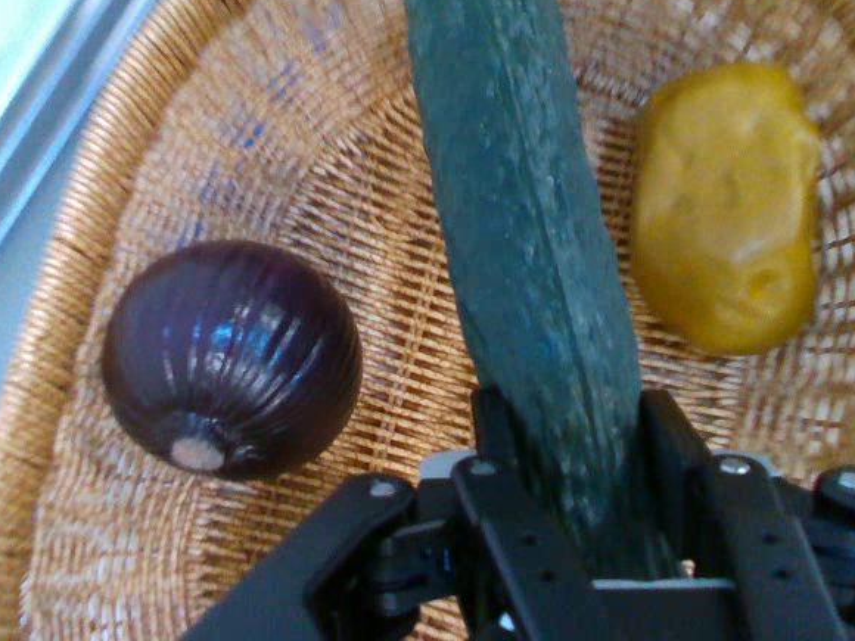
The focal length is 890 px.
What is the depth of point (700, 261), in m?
0.264
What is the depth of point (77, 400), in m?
0.289
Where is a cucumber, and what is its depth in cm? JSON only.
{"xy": [527, 229], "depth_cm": 16.8}
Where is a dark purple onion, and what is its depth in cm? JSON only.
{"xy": [233, 358], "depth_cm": 25.2}
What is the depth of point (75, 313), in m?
0.280
